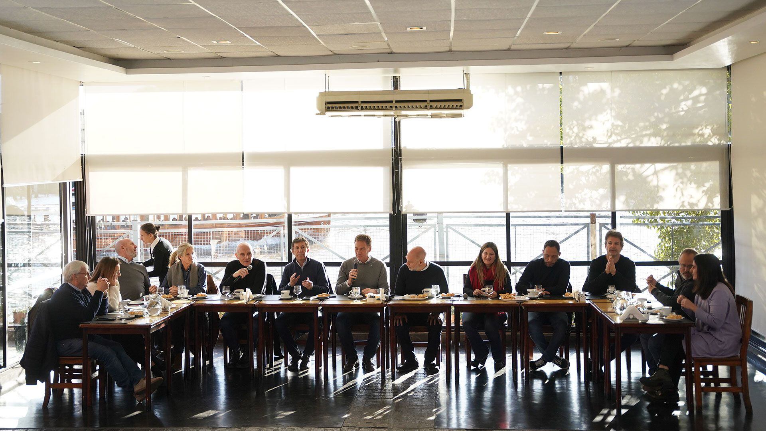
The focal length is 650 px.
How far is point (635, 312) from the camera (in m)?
4.988
